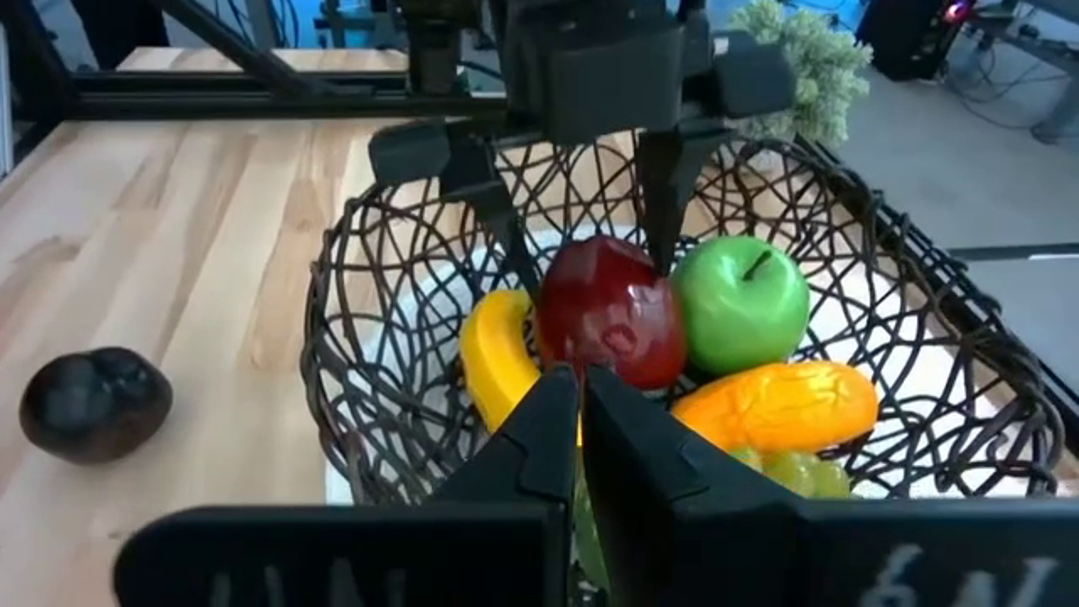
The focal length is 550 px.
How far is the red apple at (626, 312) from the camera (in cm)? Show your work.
Real span ≈ 7.3 cm
Opposite edges: (539, 289), (681, 327)
Span in pixels = √((681 − 539)² + (327 − 289)²) = 147 px
Distance = focal length × real span / span in pixels = 550 × 7.3 / 147 = 27.3 cm
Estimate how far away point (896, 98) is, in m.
2.718
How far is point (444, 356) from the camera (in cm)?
33.8
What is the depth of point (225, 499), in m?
0.272
